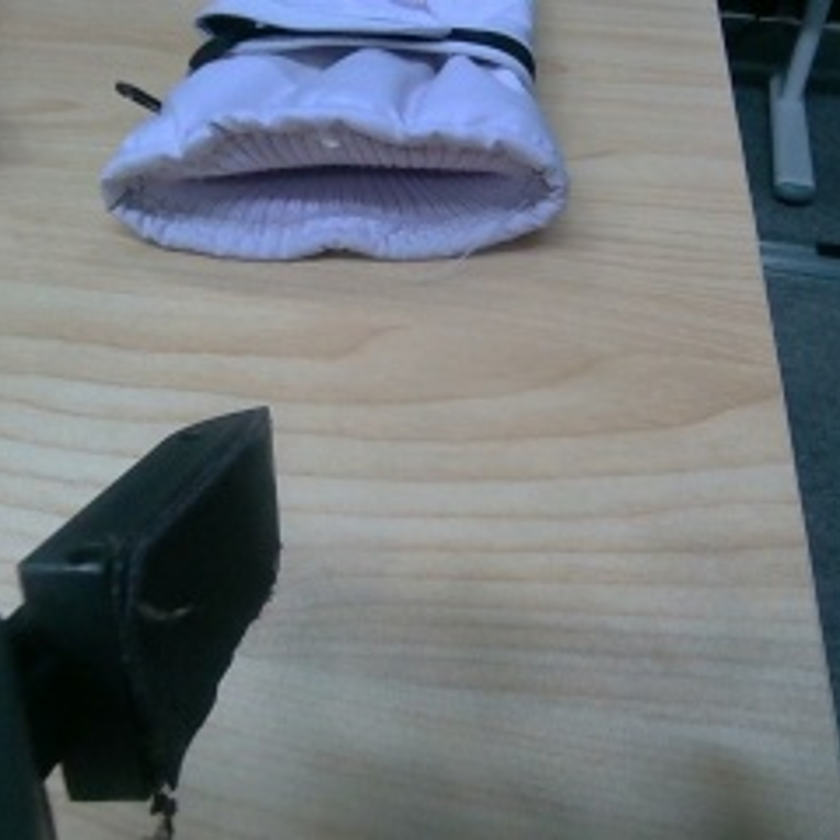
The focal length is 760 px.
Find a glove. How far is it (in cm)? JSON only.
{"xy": [344, 134], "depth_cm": 17.5}
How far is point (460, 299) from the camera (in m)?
0.190
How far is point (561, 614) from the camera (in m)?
0.131
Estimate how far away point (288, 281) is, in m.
0.194
